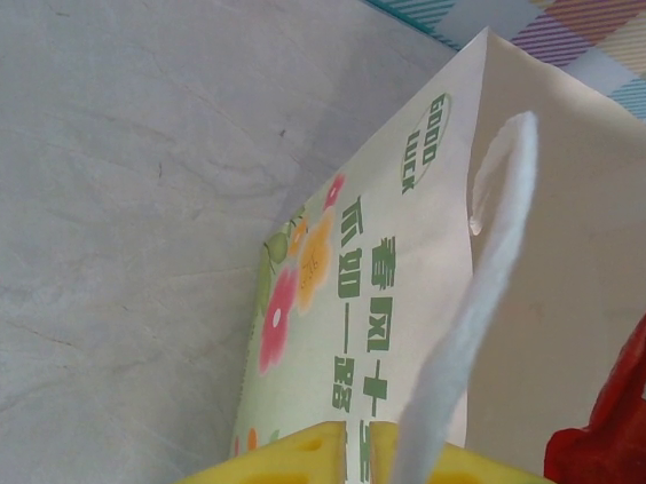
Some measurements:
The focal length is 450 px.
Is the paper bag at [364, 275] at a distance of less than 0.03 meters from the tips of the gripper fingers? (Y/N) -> N.
